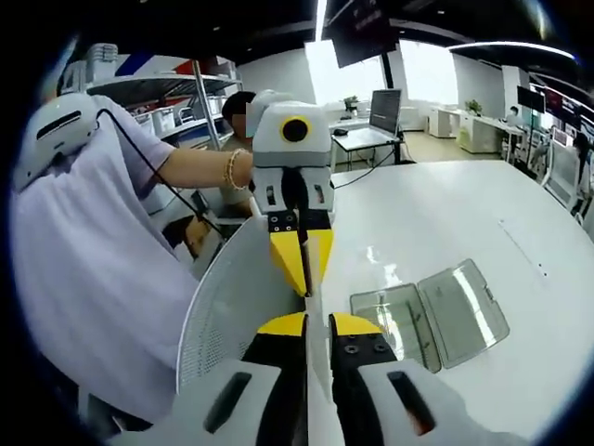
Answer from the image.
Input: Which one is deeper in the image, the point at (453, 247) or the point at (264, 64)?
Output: The point at (264, 64)
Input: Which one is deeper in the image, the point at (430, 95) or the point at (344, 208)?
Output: The point at (430, 95)
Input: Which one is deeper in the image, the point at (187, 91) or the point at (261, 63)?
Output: The point at (261, 63)
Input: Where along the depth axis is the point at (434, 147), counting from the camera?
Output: Approx. 307 cm
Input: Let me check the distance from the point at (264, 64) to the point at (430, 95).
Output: Approx. 399 cm
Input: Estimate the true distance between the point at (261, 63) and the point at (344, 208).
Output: Approx. 473 cm
